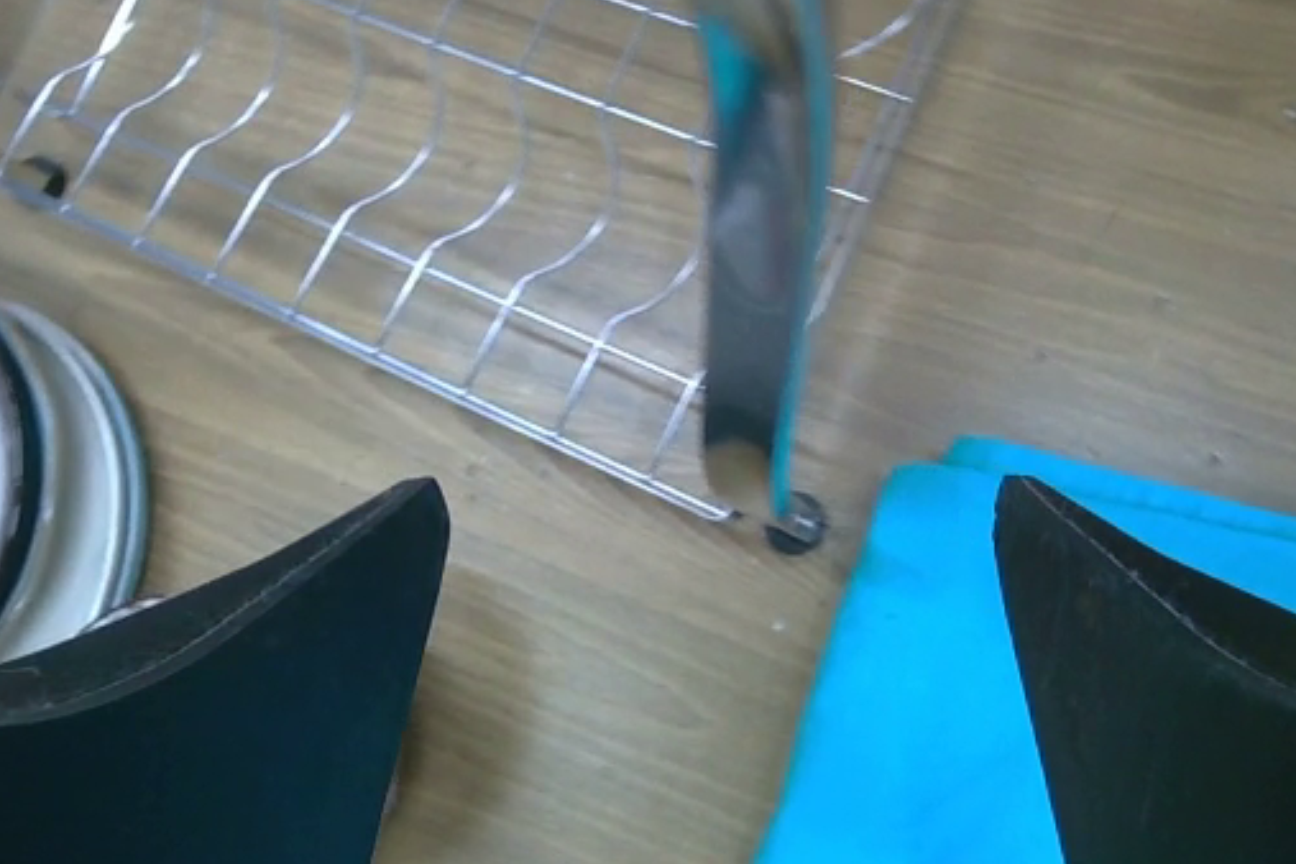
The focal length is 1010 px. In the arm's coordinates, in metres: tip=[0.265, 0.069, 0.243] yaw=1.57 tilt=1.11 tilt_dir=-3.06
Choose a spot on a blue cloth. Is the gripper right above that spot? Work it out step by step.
Blue cloth: at (911, 855)
Going straight down, the gripper lands at: (836, 563)
Offset right in the picture ~ 0.024 m
Offset up in the picture ~ -0.092 m
Picture right, in the arm's axes = (cos(yaw), sin(yaw)) = (cos(1.57), sin(1.57)) = (0.001, 1.000)
Picture up, in the arm's axes = (-sin(yaw), cos(yaw)) = (-1.000, 0.001)
Move = offset right * picture right + offset up * picture up = 0.024 * (0.001, 1.000) + (-0.092) * (-1.000, 0.001) = (0.092, 0.024) m
Goal = tip + move = (0.265, 0.069) + (0.092, 0.024) = (0.357, 0.093) m
Distance to move = sqrt(0.092**2 + 0.024**2) = 0.095 m
Lined up (within 0.02 m)? 0.095 >= 0.02, so no
